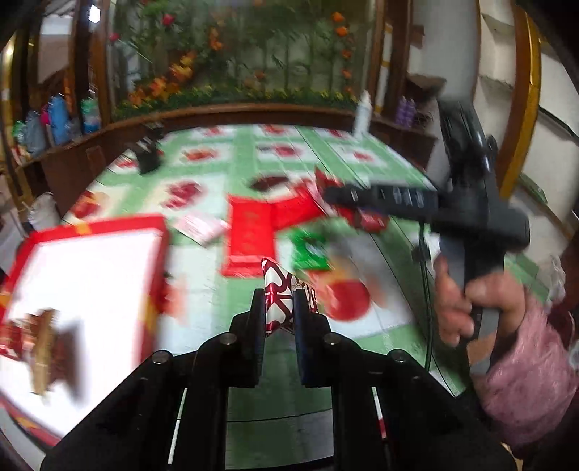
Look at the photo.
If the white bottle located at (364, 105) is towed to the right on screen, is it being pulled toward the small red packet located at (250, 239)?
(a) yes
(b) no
b
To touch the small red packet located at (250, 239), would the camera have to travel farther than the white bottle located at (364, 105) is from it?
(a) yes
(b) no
b
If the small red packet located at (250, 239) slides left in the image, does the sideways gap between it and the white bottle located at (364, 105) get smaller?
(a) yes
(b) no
b
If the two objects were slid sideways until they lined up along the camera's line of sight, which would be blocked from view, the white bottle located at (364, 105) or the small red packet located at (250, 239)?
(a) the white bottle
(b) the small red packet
a
